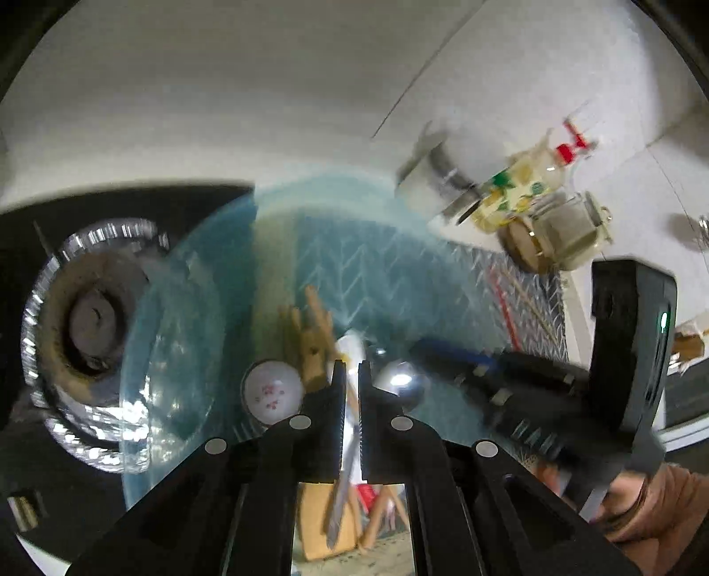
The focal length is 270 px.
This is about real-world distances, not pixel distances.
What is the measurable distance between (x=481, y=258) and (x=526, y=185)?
15.3 centimetres

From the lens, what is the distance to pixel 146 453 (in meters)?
0.146

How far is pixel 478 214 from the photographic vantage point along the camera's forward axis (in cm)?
43.8

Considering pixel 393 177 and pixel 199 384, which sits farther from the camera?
pixel 393 177

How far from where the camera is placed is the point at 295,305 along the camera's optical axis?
258 millimetres

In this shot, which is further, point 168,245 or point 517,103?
point 517,103

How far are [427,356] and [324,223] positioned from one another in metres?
0.211

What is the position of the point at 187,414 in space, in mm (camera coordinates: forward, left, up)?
(178, 135, -95)

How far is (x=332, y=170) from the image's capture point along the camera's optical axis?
13.97 inches

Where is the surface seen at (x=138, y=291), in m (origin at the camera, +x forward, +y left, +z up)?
(0.179, 0.182, 0.005)

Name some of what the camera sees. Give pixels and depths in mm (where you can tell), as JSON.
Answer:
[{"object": "glass jar", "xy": [563, 231]}, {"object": "white canister", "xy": [434, 177], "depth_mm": 320}, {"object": "metal spoon handle", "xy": [338, 500]}, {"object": "metal spoon bowl", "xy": [399, 380], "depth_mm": 228}, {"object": "see-through blue container", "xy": [354, 247]}, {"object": "gas burner", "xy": [89, 319]}]

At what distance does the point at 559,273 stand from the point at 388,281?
50.3 cm

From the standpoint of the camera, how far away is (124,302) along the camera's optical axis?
0.163 metres

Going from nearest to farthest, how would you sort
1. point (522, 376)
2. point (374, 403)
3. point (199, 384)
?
1. point (374, 403)
2. point (522, 376)
3. point (199, 384)

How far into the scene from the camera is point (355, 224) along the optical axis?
1.090ft

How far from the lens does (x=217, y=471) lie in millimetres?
54

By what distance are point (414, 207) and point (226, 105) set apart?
29.6 centimetres

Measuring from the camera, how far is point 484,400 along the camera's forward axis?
0.354 feet
